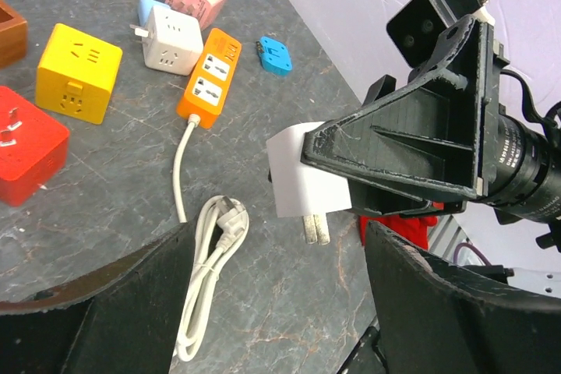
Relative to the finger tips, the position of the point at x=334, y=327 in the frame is lower.
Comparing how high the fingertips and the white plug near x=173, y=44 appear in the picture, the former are lower.
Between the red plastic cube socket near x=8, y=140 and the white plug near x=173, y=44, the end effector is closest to the red plastic cube socket.
